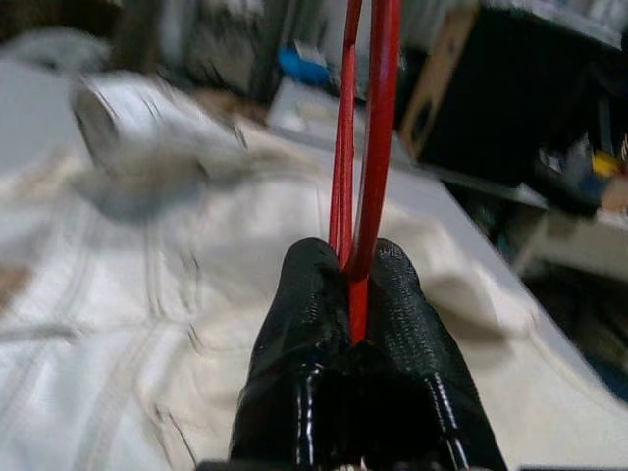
Q: So how far away from us is pixel <175, 179> in this picture in inches? Answer in JSON.
A: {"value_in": 13.0}
Q: So how far away from us is pixel <266, 226> in this picture in inches? Answer in JSON.
A: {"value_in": 12.7}
Q: So how far away from us is pixel <360, 308> in this picture in inches? Answer in JSON.
A: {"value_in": 2.7}
Q: So how far away from us is pixel <561, 384> in this picture in inches? Answer in JSON.
A: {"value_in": 13.6}
Q: So how far away from us is pixel <94, 377> in this picture in inches? Answer in JSON.
A: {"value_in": 7.5}
Q: So how far away from us is pixel <520, 385> in this picture in inches? Answer in JSON.
A: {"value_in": 13.2}
Q: Can you tell how far pixel <90, 270> is from the camera in inches? Answer in JSON.
A: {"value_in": 11.3}
